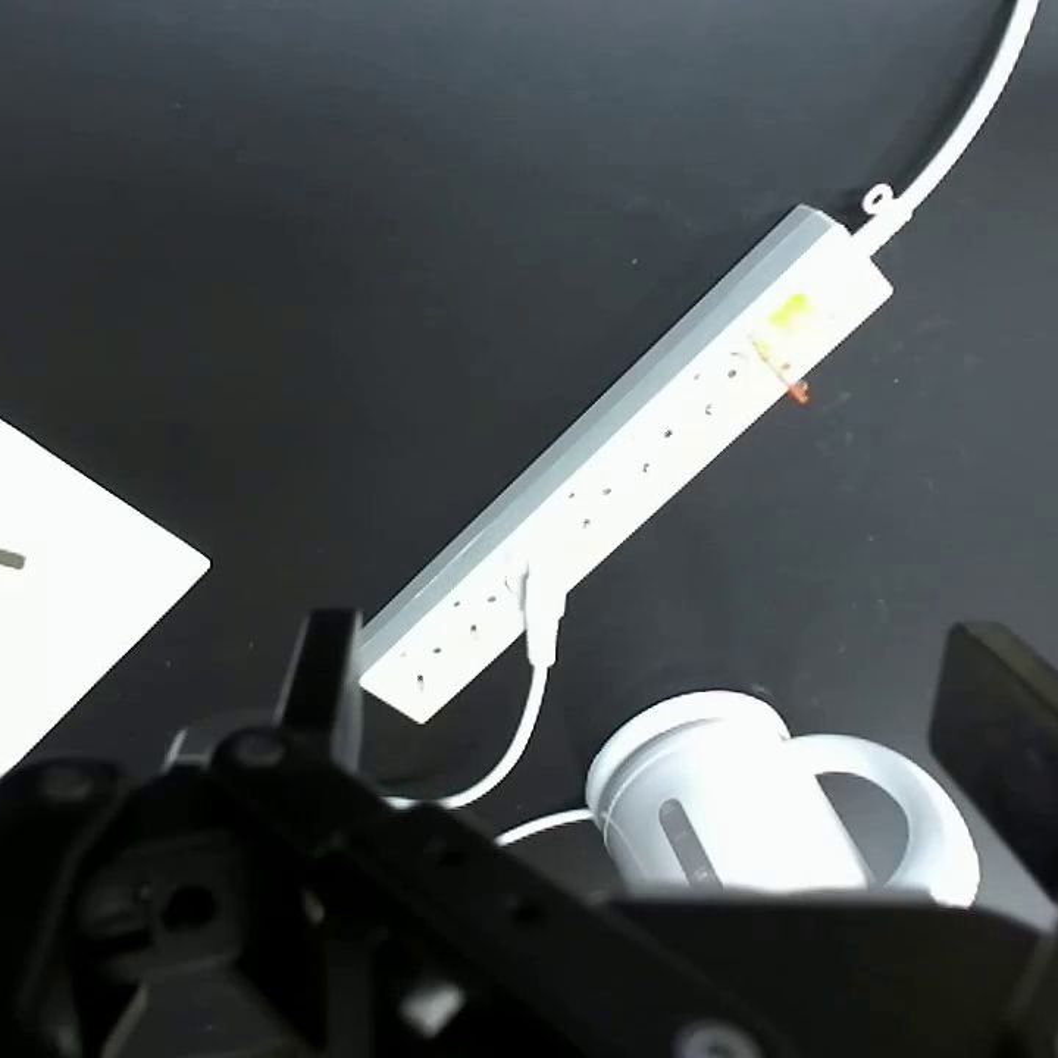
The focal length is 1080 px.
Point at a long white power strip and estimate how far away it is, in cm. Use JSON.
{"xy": [803, 288], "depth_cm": 50.1}
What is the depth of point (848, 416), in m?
0.585
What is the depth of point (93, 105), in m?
0.443
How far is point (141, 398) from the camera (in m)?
0.511
